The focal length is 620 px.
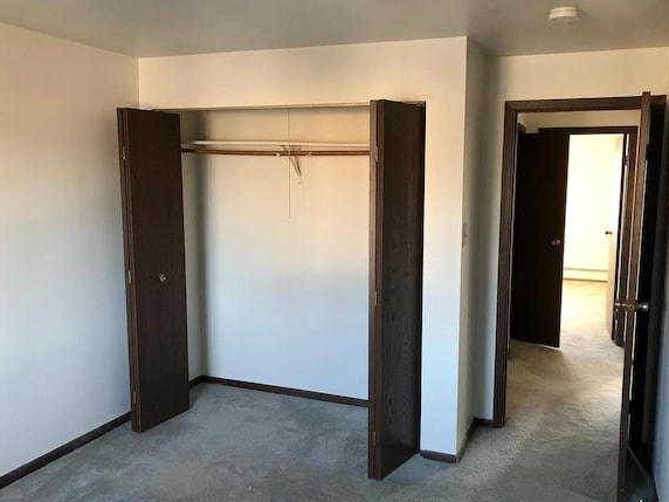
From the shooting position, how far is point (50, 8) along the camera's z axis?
8.92 feet

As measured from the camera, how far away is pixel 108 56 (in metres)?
3.64

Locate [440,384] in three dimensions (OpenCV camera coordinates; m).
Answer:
(0.58, 0.73, 3.36)

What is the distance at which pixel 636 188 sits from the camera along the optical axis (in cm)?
270

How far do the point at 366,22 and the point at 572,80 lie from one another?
1353 millimetres

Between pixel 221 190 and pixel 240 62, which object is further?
pixel 221 190

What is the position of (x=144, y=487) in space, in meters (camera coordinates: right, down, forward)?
(-0.96, 1.20, 3.11)

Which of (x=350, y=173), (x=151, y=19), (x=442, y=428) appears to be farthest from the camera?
(x=350, y=173)

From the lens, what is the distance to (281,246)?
14.2ft

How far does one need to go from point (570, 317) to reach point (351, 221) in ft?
12.9

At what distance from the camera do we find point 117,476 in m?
3.22

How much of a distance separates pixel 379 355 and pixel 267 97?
1.63 m

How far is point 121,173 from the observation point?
3.54 metres

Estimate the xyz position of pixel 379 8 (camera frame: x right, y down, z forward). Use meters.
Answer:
(0.19, -1.01, 2.60)

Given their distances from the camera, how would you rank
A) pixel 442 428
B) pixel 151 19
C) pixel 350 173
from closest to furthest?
pixel 151 19 < pixel 442 428 < pixel 350 173

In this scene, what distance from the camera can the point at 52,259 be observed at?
3.34 meters

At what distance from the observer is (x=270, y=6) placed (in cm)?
261

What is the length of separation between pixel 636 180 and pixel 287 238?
232 cm

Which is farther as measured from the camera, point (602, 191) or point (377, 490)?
point (602, 191)

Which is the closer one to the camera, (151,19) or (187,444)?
(151,19)

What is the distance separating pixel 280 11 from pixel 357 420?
2521mm

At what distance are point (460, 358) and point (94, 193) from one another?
2.29 metres

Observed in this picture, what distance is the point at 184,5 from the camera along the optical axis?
102 inches
